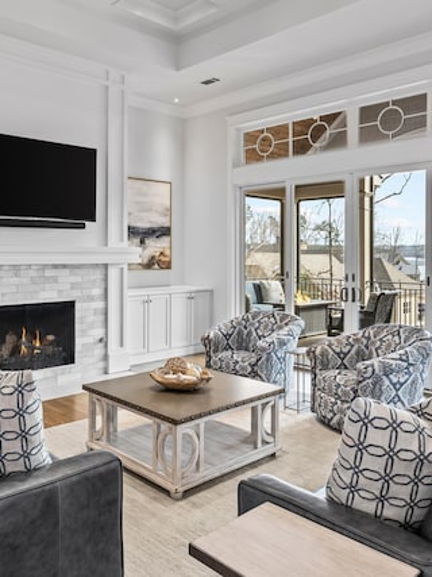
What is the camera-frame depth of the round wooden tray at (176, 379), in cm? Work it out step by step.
Edges: (152, 379), (211, 376)
Physical span across the line of sight ~ 37.0 cm
Span in the image = sqrt((211 - 152)**2 + (379 - 376)**2) = 59 px
Focal length ~ 540 px
Distance = focal length * physical span / span in the image = 540 * 37.0 / 59 = 338.6 cm
